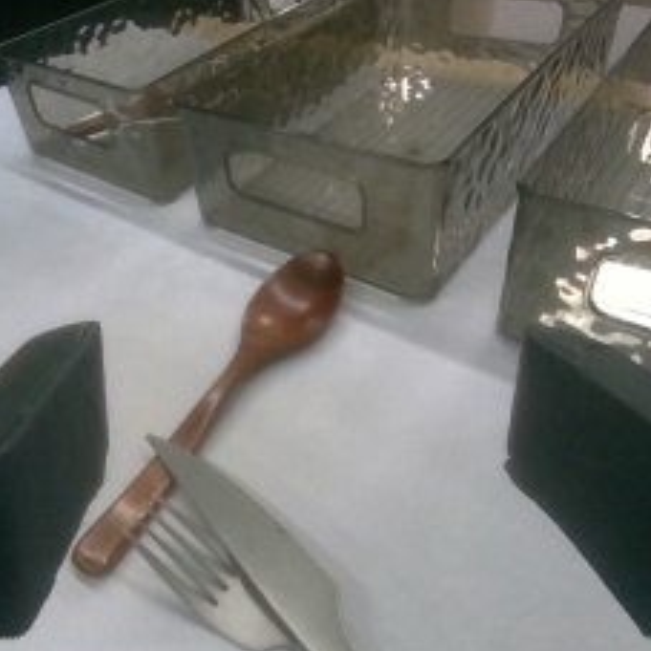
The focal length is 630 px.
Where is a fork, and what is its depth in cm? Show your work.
Location: (199, 572)
Edge pixels: (192, 607), (234, 565)
Size in pixels = √((234 − 192)² + (607 − 565)²) = 59 px
Actual size ≈ 2.0 cm
Depth = focal length × actual size ÷ size in pixels = 630 × 2.0 ÷ 59 = 21.4 cm
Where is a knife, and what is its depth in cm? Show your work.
Location: (296, 586)
Edge pixels: (235, 563), (281, 528)
Size in pixels = √((281 − 235)² + (563 − 528)²) = 58 px
Actual size ≈ 1.9 cm
Depth = focal length × actual size ÷ size in pixels = 630 × 1.9 ÷ 58 = 20.6 cm
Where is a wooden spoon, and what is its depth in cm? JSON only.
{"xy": [291, 305], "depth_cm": 29.0}
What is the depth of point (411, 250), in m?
0.284
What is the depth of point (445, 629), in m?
0.196
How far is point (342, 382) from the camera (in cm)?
27.4
